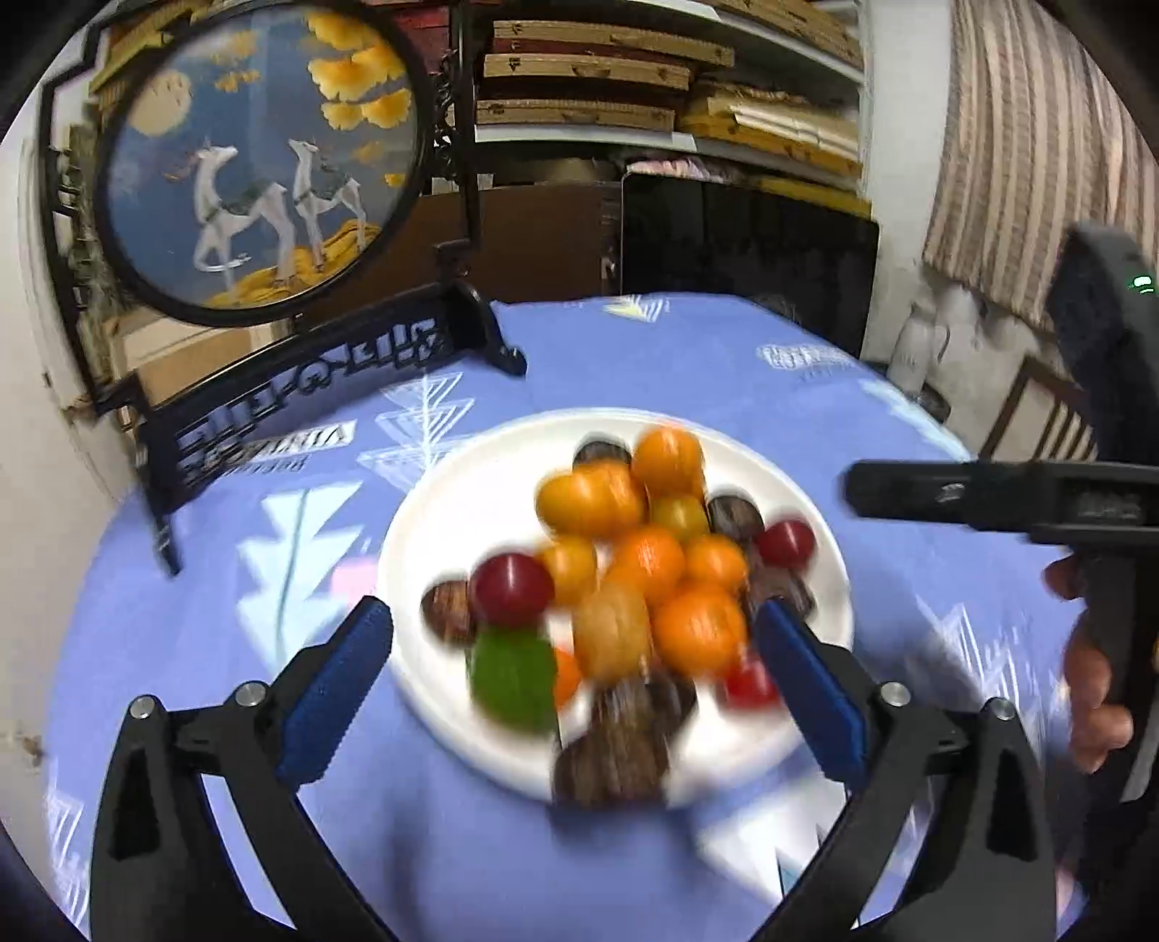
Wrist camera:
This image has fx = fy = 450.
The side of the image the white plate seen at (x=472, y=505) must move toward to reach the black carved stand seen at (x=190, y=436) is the left.
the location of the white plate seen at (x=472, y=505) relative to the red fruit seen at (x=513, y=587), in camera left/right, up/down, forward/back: 1.5 inches left, 1.1 inches up and 3.8 inches forward
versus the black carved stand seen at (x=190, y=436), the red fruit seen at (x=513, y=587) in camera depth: closer
